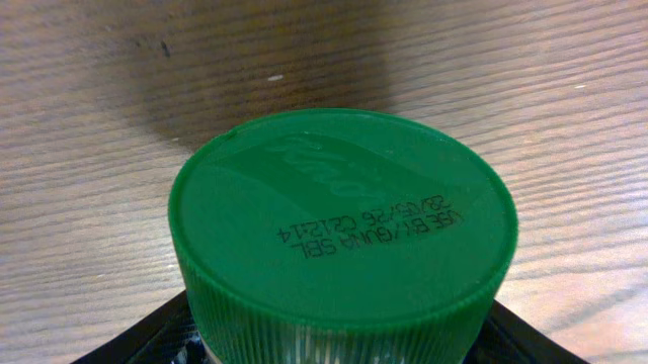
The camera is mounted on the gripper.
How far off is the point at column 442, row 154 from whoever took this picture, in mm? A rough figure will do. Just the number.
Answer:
87
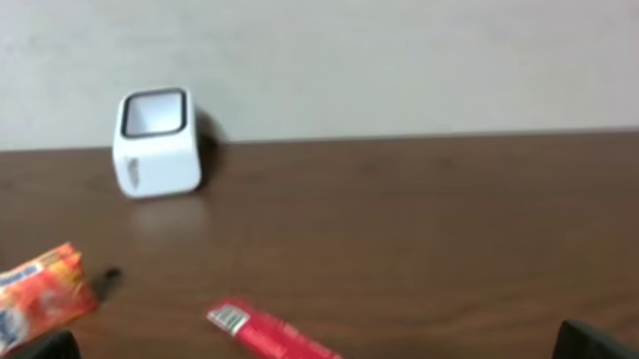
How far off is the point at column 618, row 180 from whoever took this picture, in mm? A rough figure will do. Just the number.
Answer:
467
